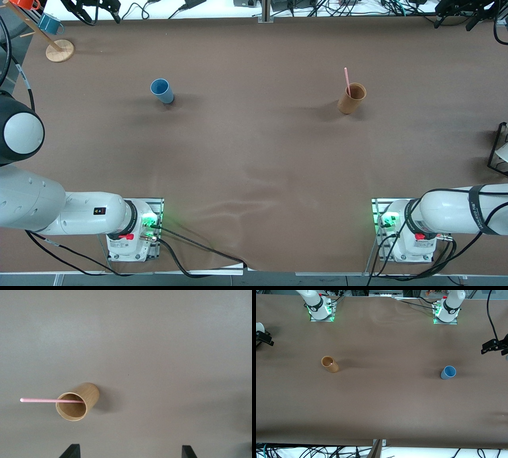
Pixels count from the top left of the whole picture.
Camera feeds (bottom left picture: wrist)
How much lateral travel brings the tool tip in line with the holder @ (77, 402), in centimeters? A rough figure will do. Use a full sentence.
Seen from the wrist camera, the holder @ (77, 402) is offset from the fingertips by 19cm to the left.
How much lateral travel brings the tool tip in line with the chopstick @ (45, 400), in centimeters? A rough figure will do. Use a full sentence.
Seen from the wrist camera, the chopstick @ (45, 400) is offset from the fingertips by 21cm to the left.
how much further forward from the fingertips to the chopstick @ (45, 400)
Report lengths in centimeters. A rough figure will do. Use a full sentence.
The chopstick @ (45, 400) lies ahead of the gripper tips, along the gripper axis, by 24cm.
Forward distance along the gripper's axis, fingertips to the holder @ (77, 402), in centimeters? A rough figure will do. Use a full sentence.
Measured along the approach axis, the fingertips are short of the holder @ (77, 402) by 36cm.
